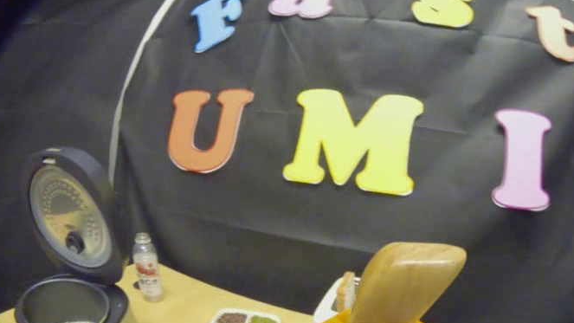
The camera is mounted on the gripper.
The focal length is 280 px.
Of point [194, 306] and point [186, 277], the camera is closer to point [194, 306].
The distance from the camera to the small bottle at [147, 267] is 576 millimeters.
Between point [186, 264] and the wooden spoon at [399, 302], the one more in the foreground is the wooden spoon at [399, 302].
